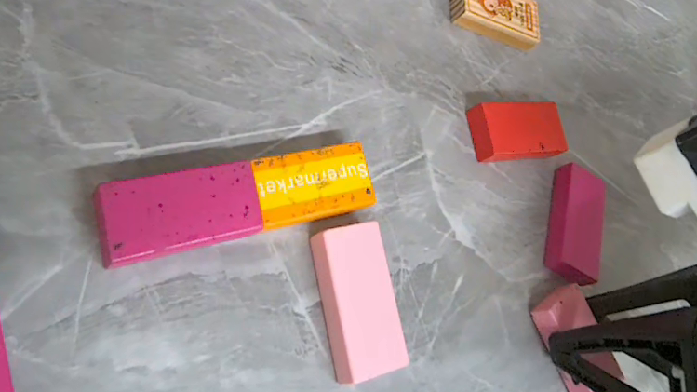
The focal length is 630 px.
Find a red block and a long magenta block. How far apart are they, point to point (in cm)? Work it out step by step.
Red block: at (512, 128), depth ≈ 35.4 cm
Long magenta block: at (183, 210), depth ≈ 24.3 cm
Difference in the image plane ≈ 15.4 cm
Depth difference = 35.4 - 24.3 = 11.1 cm
Distance = √(difference in the image plane² + depth difference²) = √(15.4² + 11.1²) = 19.0 cm
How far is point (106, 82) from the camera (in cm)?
25.9
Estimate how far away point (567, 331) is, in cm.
31.5
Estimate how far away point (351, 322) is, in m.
0.263
